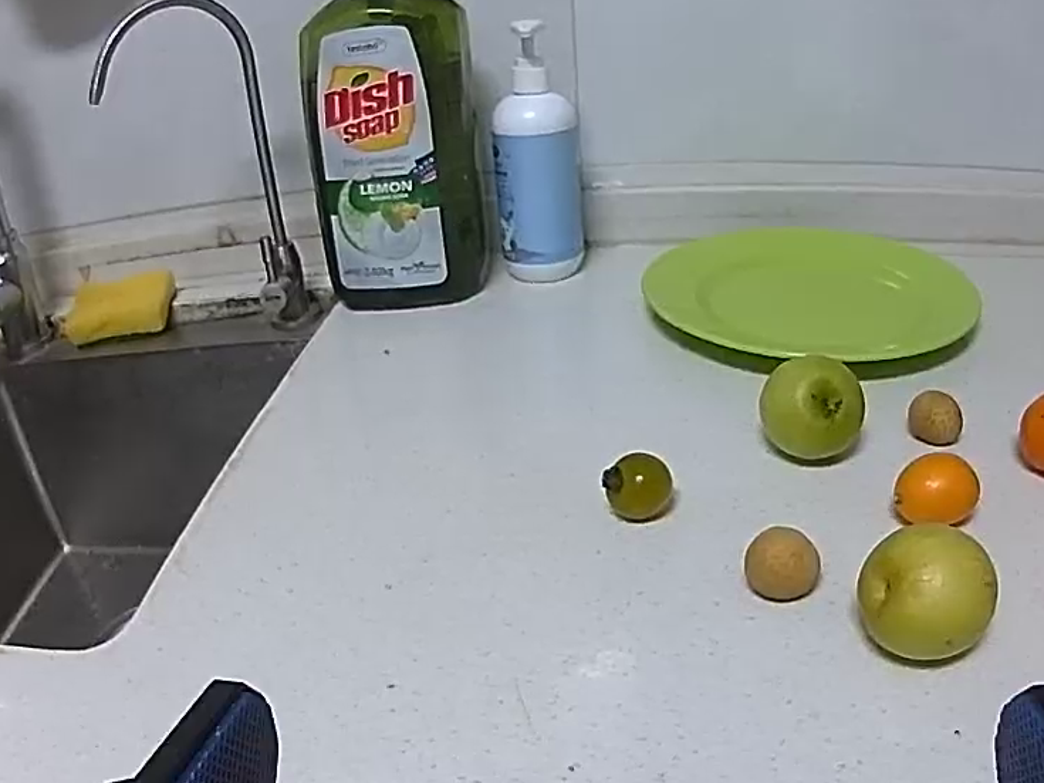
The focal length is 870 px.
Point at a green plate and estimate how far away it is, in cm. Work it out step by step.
Position in the image: (776, 293)
Opposite edges: (642, 284), (981, 303)
Size in pixels = √((981 − 642)² + (303 − 284)²) = 340 px
Actual size ≈ 22.3 cm
Depth = focal length × actual size / size in pixels = 870 × 22.3 / 340 = 57.1 cm
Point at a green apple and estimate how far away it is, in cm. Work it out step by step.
Position in the image: (807, 408)
Opposite edges: (759, 408), (865, 408)
Size in pixels = 865 − 759 = 106 px
Actual size ≈ 5.1 cm
Depth = focal length × actual size / size in pixels = 870 × 5.1 / 106 = 41.9 cm
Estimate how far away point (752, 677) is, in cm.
30.2
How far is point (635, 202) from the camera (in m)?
0.68
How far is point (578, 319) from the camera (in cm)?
56.8
